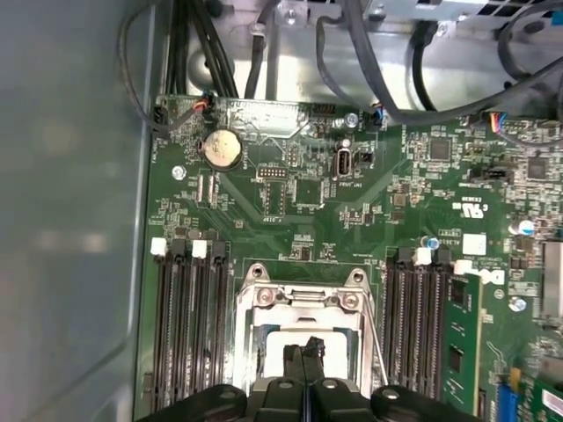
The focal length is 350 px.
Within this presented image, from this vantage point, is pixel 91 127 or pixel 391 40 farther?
pixel 391 40

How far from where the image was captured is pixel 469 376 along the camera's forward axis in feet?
0.547

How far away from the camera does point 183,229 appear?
192mm

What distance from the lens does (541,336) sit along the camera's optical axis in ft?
0.649

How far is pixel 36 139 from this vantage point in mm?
105

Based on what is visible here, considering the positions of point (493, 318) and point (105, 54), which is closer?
point (105, 54)

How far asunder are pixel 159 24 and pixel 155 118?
0.198 feet

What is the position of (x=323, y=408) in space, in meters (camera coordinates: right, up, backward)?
(0.012, -0.054, -0.097)

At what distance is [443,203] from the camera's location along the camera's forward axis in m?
0.199

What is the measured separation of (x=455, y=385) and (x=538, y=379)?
4.1 centimetres

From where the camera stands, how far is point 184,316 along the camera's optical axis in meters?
0.188

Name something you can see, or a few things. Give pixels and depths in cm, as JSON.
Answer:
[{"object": "cpu", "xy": [268, 344], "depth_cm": 18.4}]

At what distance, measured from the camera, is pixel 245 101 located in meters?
0.196

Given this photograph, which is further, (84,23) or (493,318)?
(493,318)

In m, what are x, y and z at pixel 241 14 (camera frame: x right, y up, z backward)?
(-0.024, 0.125, -0.215)

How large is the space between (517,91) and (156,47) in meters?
0.201

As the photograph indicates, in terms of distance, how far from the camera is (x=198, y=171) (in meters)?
0.194

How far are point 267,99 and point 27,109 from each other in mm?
122
